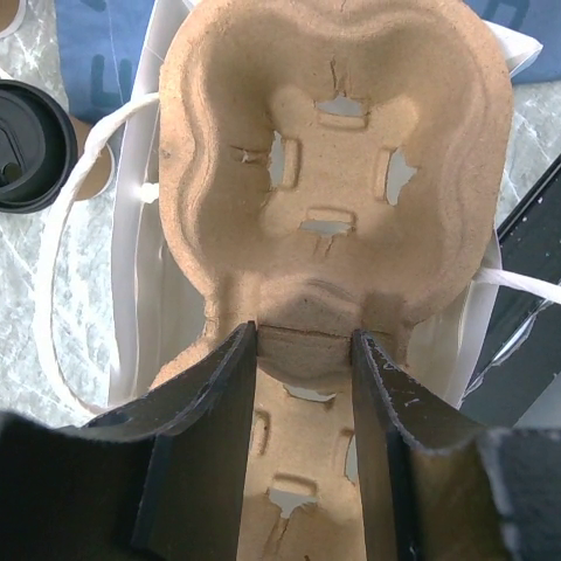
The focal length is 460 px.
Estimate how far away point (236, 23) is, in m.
0.133
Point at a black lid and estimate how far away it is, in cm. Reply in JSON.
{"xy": [14, 134], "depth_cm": 29.9}
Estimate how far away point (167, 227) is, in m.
0.138
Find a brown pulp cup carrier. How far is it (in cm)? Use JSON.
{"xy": [250, 69], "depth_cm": 15.1}
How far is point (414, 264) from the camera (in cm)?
14.8
